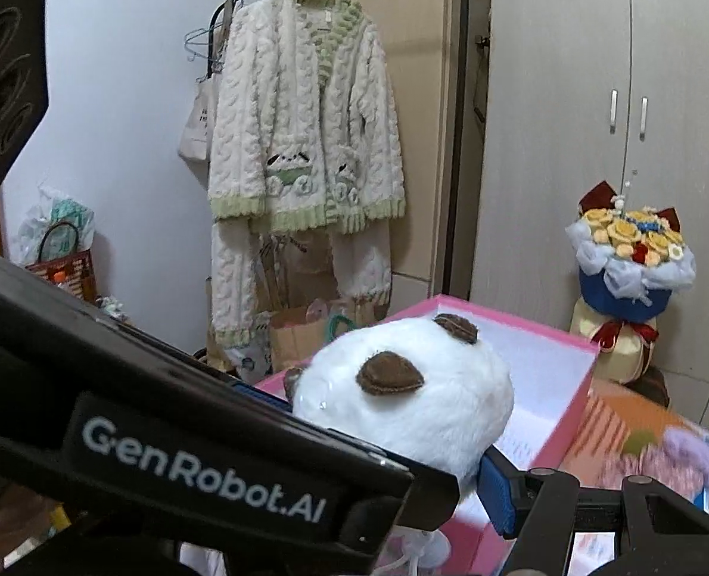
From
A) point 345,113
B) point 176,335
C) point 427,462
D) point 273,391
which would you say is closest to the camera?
point 427,462

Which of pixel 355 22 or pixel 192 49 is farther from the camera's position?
pixel 192 49

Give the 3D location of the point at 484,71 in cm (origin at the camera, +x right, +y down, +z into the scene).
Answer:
(38.9, -70.5, 125.5)

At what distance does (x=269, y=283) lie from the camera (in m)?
1.68

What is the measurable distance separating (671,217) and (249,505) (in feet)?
3.12

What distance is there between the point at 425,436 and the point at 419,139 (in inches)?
49.84

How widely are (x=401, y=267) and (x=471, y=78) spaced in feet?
2.15

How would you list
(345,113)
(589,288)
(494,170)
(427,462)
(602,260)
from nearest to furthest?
(427,462) → (602,260) → (589,288) → (494,170) → (345,113)

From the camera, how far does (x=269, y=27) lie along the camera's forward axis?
3.036ft

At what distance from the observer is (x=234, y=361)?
4.775ft

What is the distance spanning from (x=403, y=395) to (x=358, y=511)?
4.6 centimetres

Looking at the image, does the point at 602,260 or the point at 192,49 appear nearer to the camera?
the point at 602,260

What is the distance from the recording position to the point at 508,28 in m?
0.93

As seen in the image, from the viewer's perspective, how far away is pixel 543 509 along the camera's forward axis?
0.237 feet

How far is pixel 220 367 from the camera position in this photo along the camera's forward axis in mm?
1574

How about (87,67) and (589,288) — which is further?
(87,67)

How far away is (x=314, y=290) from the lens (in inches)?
63.62

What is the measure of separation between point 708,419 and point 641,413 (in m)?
0.65

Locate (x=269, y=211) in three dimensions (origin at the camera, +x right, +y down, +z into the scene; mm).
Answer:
(-207, -190, 1062)

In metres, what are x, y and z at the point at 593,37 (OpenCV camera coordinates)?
(0.534, -0.621, 0.820)

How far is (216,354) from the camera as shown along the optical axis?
5.258ft

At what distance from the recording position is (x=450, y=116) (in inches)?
48.49

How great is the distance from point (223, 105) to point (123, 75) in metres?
0.62
